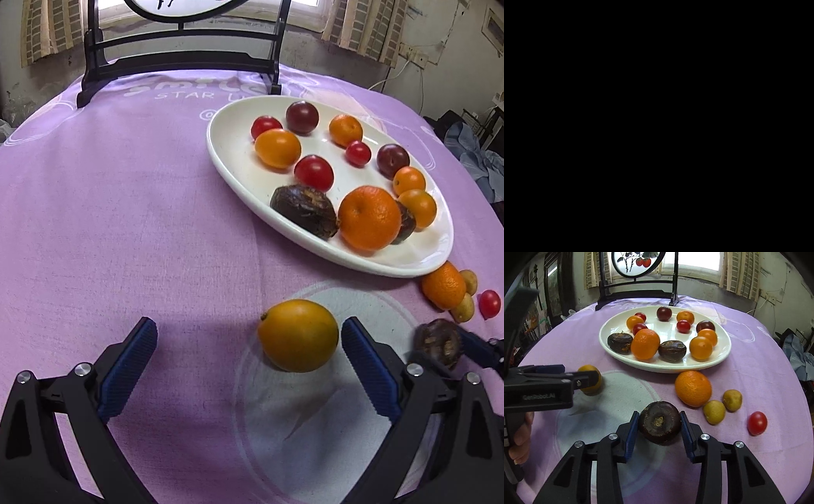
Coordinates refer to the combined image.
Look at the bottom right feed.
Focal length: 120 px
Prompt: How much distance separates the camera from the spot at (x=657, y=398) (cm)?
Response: Approximately 14.7 centimetres

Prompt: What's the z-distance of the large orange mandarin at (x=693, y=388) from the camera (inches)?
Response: Approximately 4.7 inches

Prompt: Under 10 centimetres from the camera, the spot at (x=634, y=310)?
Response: No

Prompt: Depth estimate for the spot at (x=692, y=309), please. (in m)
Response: Approximately 0.352 metres

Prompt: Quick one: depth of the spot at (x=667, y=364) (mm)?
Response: Approximately 172 millimetres

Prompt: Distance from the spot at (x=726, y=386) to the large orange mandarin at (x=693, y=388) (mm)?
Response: Approximately 76 millimetres

